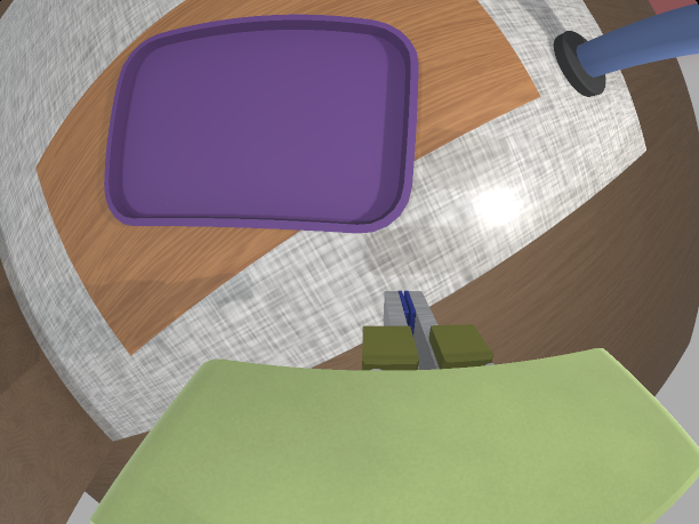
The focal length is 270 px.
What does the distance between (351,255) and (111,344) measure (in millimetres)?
304

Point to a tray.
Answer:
[265, 126]

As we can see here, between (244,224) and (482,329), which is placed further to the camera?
(482,329)

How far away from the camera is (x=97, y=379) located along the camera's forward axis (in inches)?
9.30

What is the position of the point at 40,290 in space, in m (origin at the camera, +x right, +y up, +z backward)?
(-0.431, -0.037, -0.199)

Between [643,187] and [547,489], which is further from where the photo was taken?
[643,187]

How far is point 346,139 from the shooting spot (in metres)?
0.202

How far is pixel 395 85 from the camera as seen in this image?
193mm

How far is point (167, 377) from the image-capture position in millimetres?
241

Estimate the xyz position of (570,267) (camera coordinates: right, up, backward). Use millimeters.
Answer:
(1097, -24, -1040)

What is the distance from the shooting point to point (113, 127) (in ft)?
0.527

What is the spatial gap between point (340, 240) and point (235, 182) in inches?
3.93

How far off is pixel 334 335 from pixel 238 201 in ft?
0.474

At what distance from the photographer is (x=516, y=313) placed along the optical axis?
3.476ft

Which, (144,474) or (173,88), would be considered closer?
(144,474)

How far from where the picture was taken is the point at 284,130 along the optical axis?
0.196m

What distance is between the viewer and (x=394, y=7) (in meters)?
0.175

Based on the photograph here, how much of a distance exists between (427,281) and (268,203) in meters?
0.153
